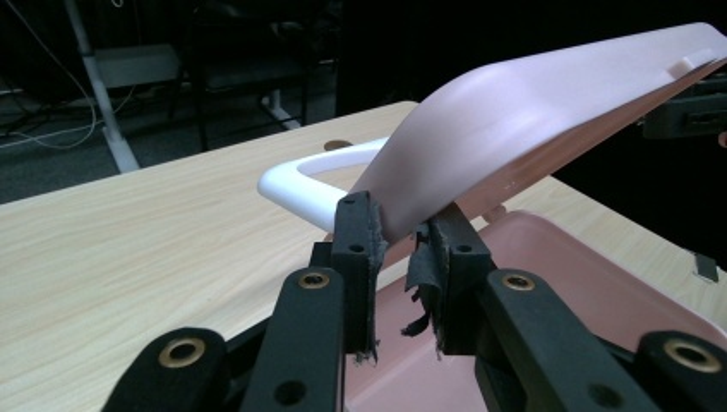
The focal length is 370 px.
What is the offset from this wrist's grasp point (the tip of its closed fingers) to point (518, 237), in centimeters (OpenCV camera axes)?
(11.7, 1.8, 19.0)

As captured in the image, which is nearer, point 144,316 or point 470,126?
point 470,126

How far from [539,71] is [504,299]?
0.206ft

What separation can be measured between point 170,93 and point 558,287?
6.943 feet

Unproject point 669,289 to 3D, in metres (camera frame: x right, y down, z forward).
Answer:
(0.355, 0.096, 0.427)

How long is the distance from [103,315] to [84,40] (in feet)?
4.572

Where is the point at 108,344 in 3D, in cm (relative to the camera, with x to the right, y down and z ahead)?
(-21.1, 11.4, 30.6)

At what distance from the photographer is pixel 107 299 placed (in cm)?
33.7

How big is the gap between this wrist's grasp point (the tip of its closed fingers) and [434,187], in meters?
0.025

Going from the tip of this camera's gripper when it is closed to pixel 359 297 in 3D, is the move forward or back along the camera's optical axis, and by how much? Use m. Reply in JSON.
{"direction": "back", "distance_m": 0.035}

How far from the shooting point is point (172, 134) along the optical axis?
1.700 m

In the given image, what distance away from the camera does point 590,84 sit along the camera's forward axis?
0.102 meters

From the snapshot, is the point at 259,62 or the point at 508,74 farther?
the point at 259,62

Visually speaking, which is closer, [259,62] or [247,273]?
[247,273]

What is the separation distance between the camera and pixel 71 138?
5.232 feet

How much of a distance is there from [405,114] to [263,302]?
48.6 centimetres

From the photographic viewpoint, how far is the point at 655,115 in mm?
237

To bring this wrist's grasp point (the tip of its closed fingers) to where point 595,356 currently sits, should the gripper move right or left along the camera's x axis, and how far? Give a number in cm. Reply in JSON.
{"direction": "right", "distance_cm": 2.3}

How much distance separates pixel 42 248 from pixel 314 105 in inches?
70.81

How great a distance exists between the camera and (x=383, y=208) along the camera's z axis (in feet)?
0.346

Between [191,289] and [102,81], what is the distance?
1439 mm

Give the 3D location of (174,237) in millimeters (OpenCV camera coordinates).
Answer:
(-206, 34, 404)

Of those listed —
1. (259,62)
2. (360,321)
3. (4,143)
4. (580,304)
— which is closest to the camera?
(360,321)

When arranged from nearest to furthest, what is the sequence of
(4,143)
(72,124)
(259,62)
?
(259,62) < (4,143) < (72,124)

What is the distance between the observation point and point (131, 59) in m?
1.443

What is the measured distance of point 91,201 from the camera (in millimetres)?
433

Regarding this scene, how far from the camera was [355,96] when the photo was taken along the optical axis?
4.889 ft
